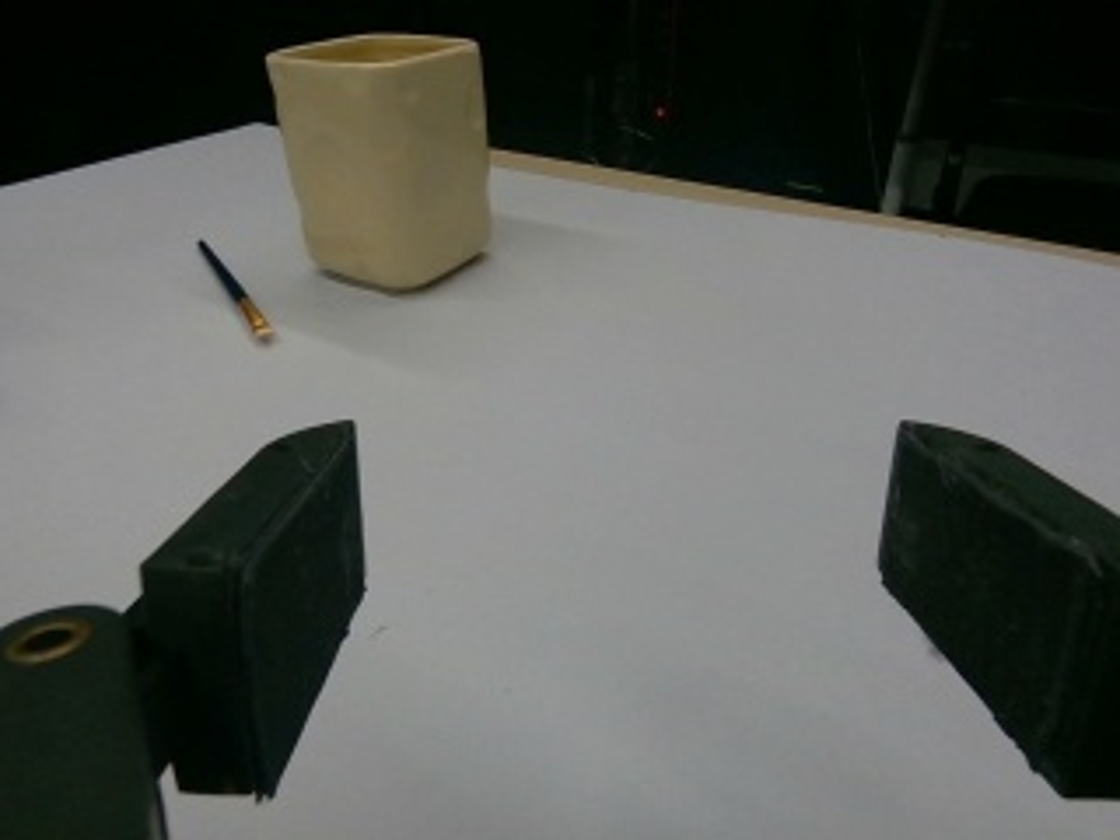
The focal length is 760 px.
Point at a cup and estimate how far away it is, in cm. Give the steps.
Location: (383, 159)
Endpoints: (290, 170), (488, 153)
Size in the image = sqrt((488 - 290)^2 + (170 - 153)^2) = 199 px
Actual size ≈ 10.0 cm
Depth = focal length * actual size / size in the image = 760 * 10.0 / 199 = 38.2 cm
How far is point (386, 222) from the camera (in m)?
0.37
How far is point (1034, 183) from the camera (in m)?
1.19
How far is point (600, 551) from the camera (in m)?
0.24
